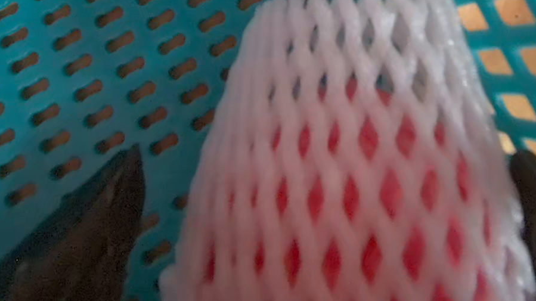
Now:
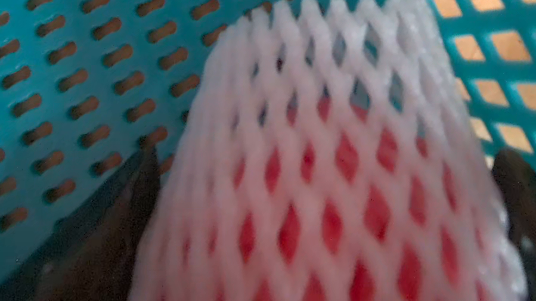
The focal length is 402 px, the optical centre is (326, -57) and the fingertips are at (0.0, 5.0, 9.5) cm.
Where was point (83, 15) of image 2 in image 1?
[87, 4]
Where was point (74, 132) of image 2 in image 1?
[80, 112]
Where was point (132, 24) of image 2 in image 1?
[133, 12]
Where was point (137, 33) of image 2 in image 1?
[138, 20]
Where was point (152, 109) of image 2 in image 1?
[153, 91]
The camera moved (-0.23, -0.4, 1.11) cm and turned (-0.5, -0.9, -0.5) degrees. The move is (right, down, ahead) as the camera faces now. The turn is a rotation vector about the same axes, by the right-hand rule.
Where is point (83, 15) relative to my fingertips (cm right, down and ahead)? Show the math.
Match in image 1: (87, 4)
Lens distortion: small
Without the rotation = (87, 4) rotated by (0.5, 0.9, 0.5) degrees = (95, -2)
Parallax in y = -2 - 15 = -17 px
Pixels from centre = -2 - (-57) = 55 px
Depth = (focal length * move down - pixels from centre * move ahead) / parallax = (402 * (-0.4) - 55 * 1.11) / (-17) = (-160.8 - 61.05) / (-17) = -221.85 / (-17) = 13.0 cm
Right of the camera ≈ -7.9 cm
Down from the camera ≈ 2.2 cm
From the fingertips = (right, down, depth) - fingertips = (-7.9, 2.2, 13.0) - (0.0, 5.0, 9.5) = (-7.9, -2.8, 3.5) cm
If I closed now, would that point be between the fingertips? no
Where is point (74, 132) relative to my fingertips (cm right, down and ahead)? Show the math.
Match in image 1: (80, 112)
Lens distortion: small
Without the rotation = (80, 112) rotated by (0.5, 0.9, 0.5) degrees = (88, 104)
Parallax in y = 104 - 132 = -28 px
Pixels from centre = 104 - (-57) = 161 px
Depth = (focal length * move down - pixels from centre * move ahead) / parallax = (402 * (-0.4) - 161 * 1.11) / (-28) = (-160.8 - 178.71) / (-28) = -339.51 / (-28) = 12.1 cm
Right of the camera ≈ -7.6 cm
Down from the camera ≈ 5.3 cm
From the fingertips = (right, down, depth) - fingertips = (-7.6, 5.3, 12.1) - (0.0, 5.0, 9.5) = (-7.6, 0.3, 2.6) cm
If I closed now, would that point be between the fingertips? no
